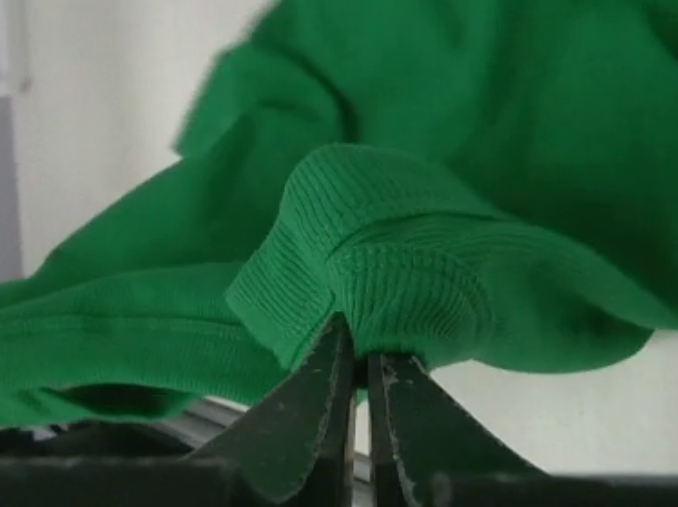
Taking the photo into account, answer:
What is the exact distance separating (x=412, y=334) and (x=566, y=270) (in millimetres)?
69

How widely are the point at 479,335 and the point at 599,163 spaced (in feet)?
0.36

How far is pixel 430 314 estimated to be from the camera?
0.13m

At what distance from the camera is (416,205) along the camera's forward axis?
0.15 metres

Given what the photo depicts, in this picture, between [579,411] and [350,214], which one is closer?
[350,214]

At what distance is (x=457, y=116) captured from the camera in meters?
0.26

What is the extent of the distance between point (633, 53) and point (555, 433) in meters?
0.15

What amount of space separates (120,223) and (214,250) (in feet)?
0.15

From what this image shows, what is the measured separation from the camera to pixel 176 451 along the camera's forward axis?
1.675 ft

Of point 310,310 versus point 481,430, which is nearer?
point 481,430

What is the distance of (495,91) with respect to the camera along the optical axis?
245mm

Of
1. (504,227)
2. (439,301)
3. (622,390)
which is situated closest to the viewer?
(439,301)

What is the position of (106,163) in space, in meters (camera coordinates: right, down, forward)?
(-0.188, -0.073, 0.585)

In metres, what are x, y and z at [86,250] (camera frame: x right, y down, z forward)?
(-0.108, -0.001, 0.311)

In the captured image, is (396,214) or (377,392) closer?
(377,392)

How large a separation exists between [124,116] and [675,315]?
448 mm

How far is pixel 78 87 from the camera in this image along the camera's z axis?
61.2 centimetres

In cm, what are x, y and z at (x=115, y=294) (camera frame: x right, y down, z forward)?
(-7.4, 1.3, 24.2)

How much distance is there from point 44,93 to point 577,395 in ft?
1.91

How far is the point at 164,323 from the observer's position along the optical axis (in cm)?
23.6

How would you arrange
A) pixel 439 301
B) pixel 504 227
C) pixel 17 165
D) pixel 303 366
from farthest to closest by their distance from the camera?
pixel 17 165 → pixel 504 227 → pixel 439 301 → pixel 303 366

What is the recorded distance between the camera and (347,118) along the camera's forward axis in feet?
1.06

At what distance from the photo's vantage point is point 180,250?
30.6 cm
